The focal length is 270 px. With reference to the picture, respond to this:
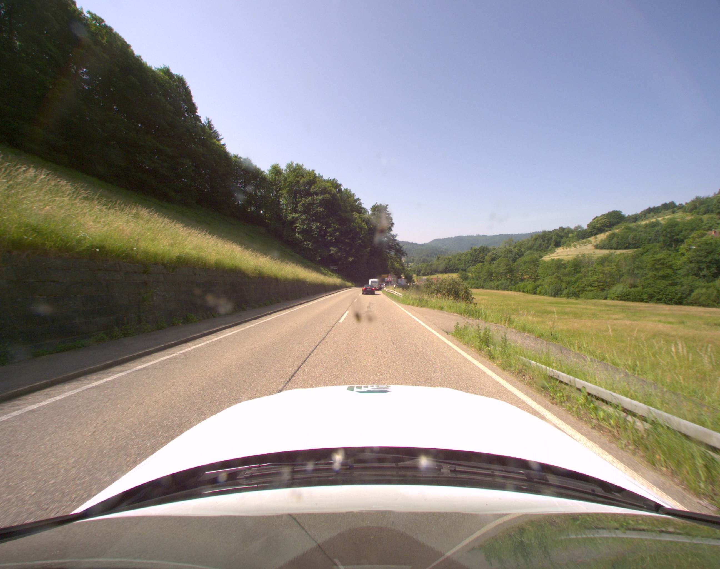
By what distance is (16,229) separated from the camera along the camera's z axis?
5.33 meters

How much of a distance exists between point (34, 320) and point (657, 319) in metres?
72.9

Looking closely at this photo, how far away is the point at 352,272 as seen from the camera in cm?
7335

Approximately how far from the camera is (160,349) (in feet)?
20.6

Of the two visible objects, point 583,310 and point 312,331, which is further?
point 583,310

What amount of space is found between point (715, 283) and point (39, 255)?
129288mm

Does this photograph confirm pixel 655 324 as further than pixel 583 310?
No

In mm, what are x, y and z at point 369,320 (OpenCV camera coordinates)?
(187, 1505, 11048)

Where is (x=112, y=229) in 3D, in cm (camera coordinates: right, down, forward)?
(-673, -141, 717)

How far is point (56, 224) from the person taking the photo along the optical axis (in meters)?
6.23

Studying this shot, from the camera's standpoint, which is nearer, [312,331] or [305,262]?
[312,331]

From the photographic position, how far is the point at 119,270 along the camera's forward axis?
726cm

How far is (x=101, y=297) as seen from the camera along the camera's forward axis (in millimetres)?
6637

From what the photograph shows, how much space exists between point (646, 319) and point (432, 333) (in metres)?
64.4

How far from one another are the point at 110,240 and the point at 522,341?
40.9ft

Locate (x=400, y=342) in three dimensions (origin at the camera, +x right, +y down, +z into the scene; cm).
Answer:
(92, 151, 684)

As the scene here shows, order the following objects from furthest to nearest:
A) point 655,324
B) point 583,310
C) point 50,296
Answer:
1. point 583,310
2. point 655,324
3. point 50,296

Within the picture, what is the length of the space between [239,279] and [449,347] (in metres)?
11.6

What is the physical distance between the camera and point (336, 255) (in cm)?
6941

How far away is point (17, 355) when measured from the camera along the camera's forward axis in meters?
4.80

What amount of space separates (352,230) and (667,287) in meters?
92.4

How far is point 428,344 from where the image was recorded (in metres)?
6.67

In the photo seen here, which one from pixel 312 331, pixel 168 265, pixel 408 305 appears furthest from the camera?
pixel 408 305
